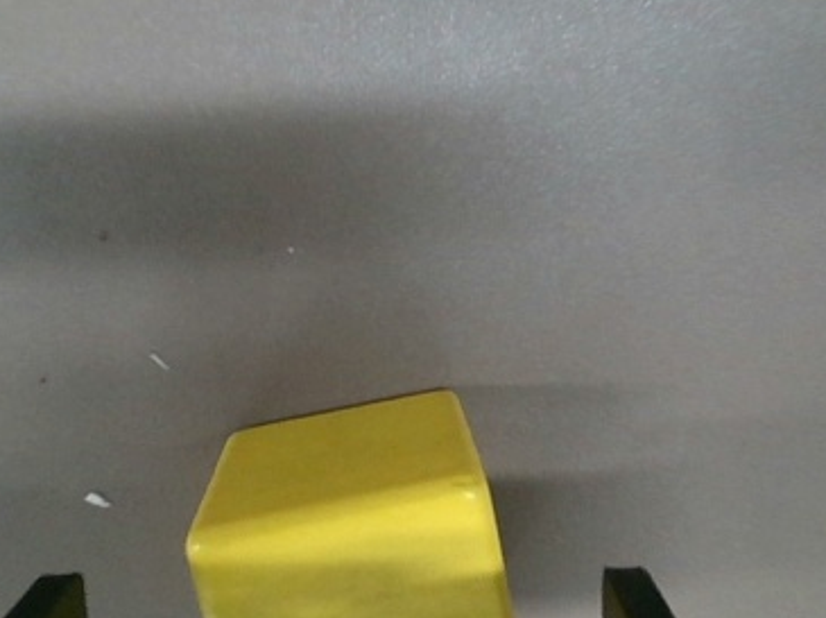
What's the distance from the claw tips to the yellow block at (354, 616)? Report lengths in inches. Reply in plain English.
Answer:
The distance separating the yellow block at (354, 616) from the fingertips is 0.7 in.
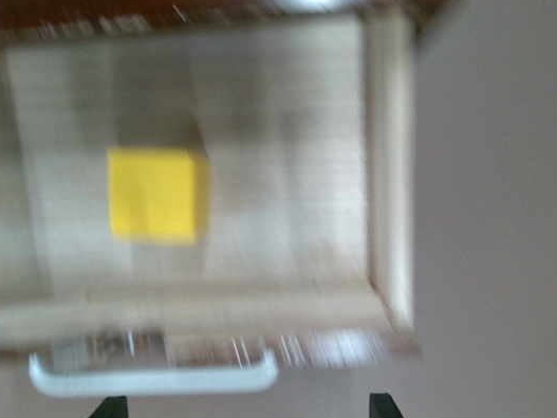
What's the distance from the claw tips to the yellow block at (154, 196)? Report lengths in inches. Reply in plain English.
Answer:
The distance separating the yellow block at (154, 196) from the fingertips is 4.8 in.
